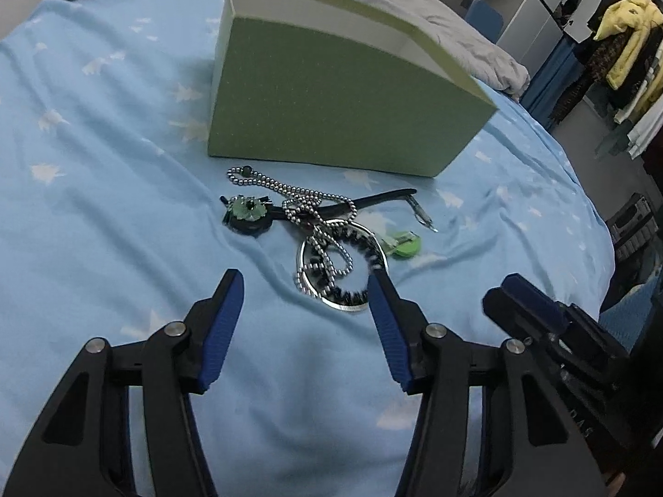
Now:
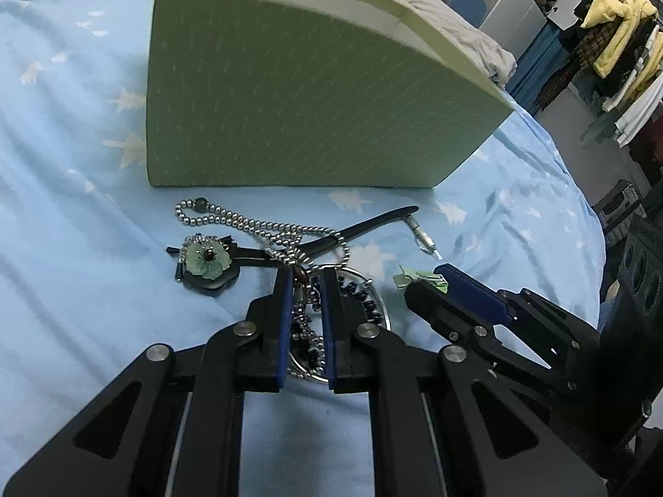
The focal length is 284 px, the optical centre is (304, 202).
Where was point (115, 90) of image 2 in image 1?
[172, 84]
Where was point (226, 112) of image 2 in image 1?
[272, 102]
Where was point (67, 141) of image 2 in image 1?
[136, 120]
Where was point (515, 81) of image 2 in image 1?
[532, 95]
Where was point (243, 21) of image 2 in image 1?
[287, 42]
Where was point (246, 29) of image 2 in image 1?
[289, 47]
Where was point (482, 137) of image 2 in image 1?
[471, 133]
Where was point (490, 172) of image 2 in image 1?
[490, 171]
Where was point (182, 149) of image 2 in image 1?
[237, 128]
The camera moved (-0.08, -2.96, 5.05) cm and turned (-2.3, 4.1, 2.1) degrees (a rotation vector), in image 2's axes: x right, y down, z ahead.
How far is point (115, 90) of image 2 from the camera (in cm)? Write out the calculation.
In image 1: (172, 84)
Lens distortion: too large to triangulate
Depth ≈ 16.9 cm
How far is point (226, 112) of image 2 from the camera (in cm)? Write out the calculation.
In image 1: (272, 102)
Lens distortion: small
With the camera's turn undone = (272, 102) rotated by (2.3, -4.1, -2.1) degrees = (247, 89)
Shift in y = 89 − 112 = -23 px
Pixels from centre = 89 − 202 = -113 px
Depth = (focal length × move down − pixels from centre × move ahead) ÷ shift = (284 × (-2.96) − (-113) × 5.05) ÷ (-23) = (-840.64 − (-570.65)) ÷ (-23) = -269.99 ÷ (-23) = 11.7 cm
